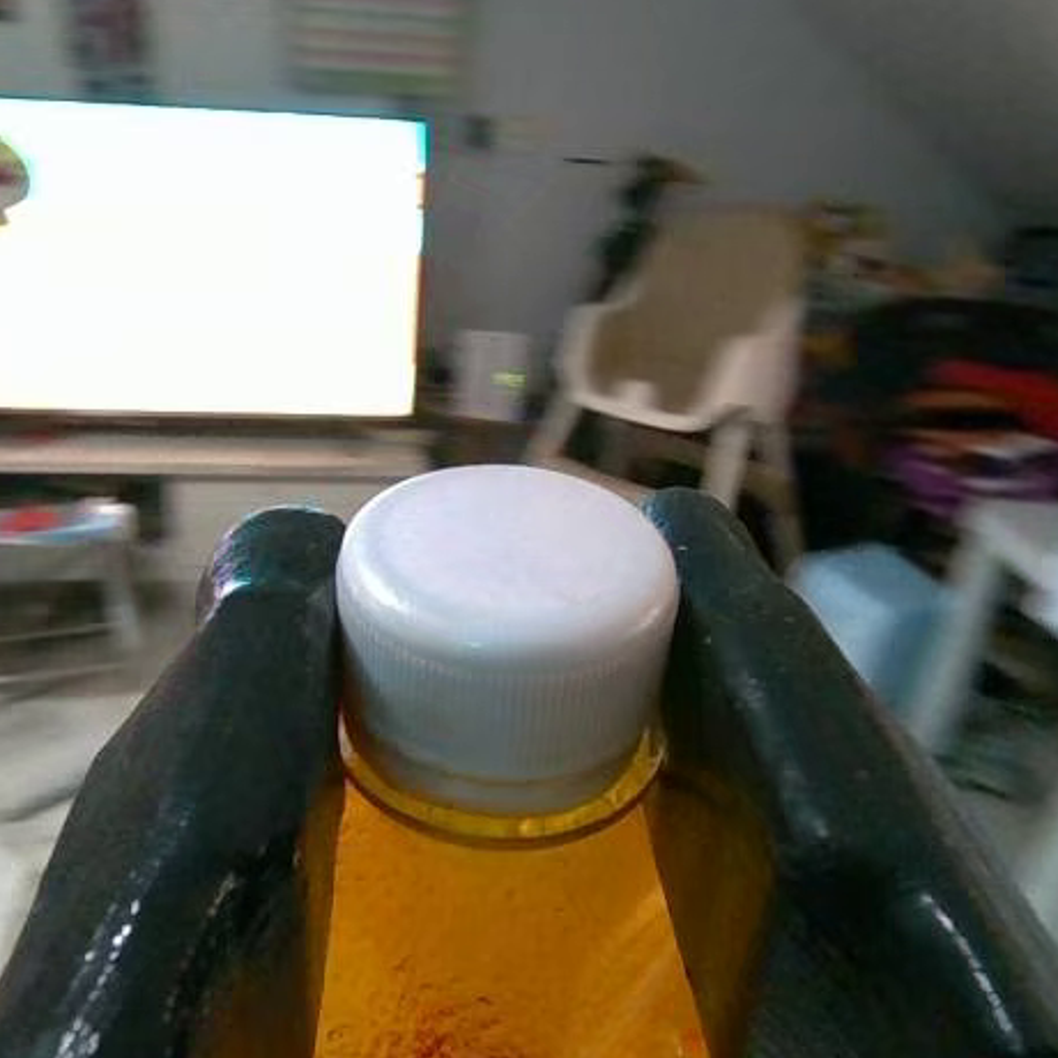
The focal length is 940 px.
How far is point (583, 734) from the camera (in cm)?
7.0
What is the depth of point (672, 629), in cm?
7.3
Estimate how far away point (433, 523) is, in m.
0.078
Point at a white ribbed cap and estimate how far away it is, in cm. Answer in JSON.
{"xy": [504, 592], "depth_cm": 7.0}
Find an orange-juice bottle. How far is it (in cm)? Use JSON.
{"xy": [449, 810], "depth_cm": 7.4}
